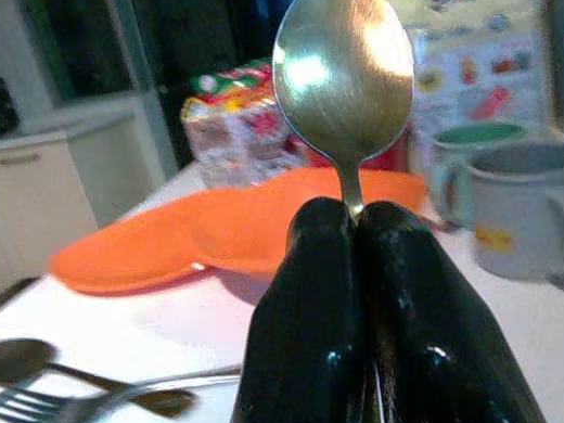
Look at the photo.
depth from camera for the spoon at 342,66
12 centimetres

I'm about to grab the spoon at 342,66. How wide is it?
4 centimetres

